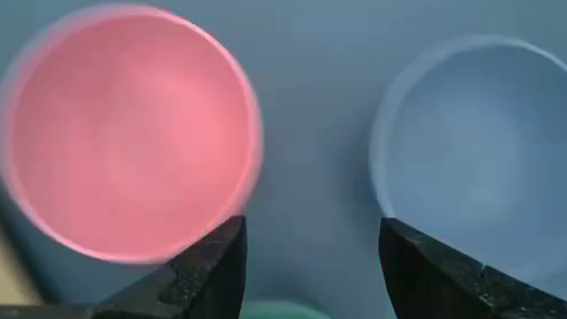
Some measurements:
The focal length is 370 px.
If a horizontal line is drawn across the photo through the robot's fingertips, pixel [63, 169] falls above it.
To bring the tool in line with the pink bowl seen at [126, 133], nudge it left.
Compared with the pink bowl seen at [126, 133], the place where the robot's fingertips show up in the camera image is lower.
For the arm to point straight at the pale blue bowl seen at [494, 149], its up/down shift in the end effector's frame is 3.6 centimetres down.
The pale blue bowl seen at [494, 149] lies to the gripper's right.
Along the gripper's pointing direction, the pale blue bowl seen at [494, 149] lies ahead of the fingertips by 19.9 centimetres.
